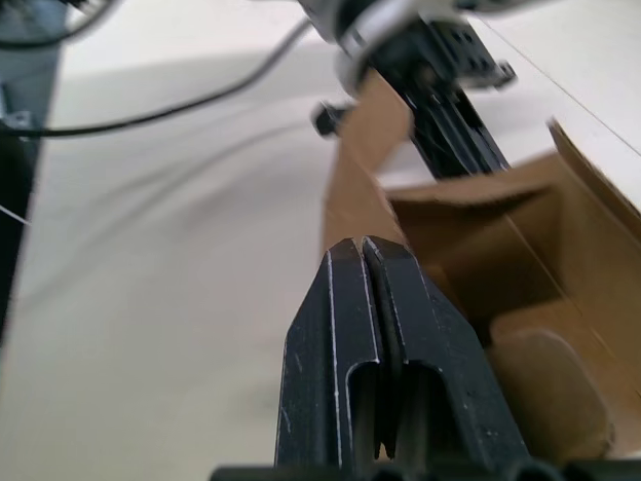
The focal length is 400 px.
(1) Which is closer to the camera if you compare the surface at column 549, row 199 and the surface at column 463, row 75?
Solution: the surface at column 549, row 199
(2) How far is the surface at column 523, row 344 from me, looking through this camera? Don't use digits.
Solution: eight centimetres
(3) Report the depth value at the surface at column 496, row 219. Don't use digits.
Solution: thirteen centimetres
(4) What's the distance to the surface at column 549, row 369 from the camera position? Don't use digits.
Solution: eight centimetres
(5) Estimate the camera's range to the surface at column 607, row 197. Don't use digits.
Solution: ten centimetres
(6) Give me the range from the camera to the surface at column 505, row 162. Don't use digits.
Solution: seventeen centimetres
